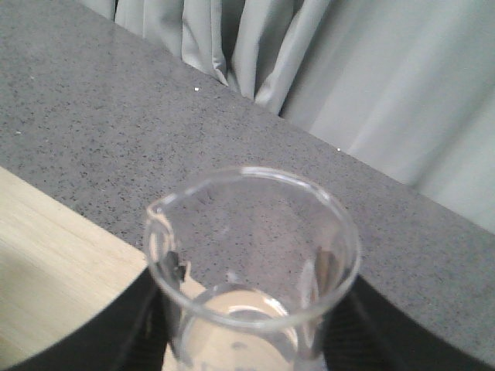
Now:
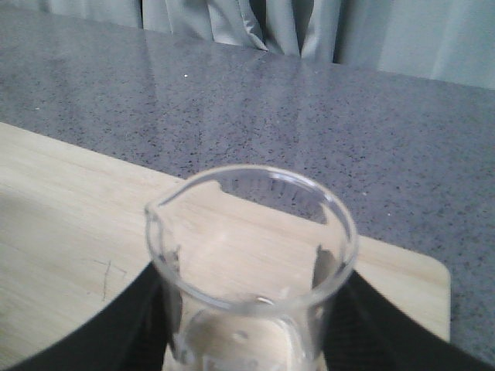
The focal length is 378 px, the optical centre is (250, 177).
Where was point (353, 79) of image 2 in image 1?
[289, 141]
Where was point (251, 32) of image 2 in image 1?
[217, 67]
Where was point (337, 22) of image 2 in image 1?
[290, 86]
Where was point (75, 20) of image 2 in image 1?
out of view
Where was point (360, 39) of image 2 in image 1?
[304, 101]
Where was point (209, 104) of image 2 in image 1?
[171, 153]
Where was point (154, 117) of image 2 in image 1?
[124, 162]
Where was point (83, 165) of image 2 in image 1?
[72, 232]
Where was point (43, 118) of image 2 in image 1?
[25, 147]
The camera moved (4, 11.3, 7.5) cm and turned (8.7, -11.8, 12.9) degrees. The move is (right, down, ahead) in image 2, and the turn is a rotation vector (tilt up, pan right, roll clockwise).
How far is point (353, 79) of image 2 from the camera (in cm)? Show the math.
In image 1: (289, 141)
Lens distortion: small
Corrected for the turn = (289, 141) rotated by (-8.7, 11.8, -12.9) degrees = (367, 181)
Parallax in y = 181 − 79 = 102 px
Pixels from centre = 181 − 177 = 4 px
Depth = (focal length × move down − pixels from centre × move ahead) / parallax = (378 × 11.3 − 4 × 7.5) / 102 = (4271.4 − 30) / 102 = 4241.4 / 102 = 41.6 cm
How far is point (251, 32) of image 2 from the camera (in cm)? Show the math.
In image 1: (217, 67)
Lens distortion: small
Corrected for the turn = (217, 67) rotated by (-8.7, 11.8, -12.9) degrees = (278, 128)
Parallax in y = 128 − 32 = 96 px
Pixels from centre = 128 − 177 = -49 px
Depth = (focal length × move down − pixels from centre × move ahead) / parallax = (378 × 11.3 − (-49) × 7.5) / 96 = (4271.4 − (-367.5)) / 96 = 4638.9 / 96 = 48.3 cm
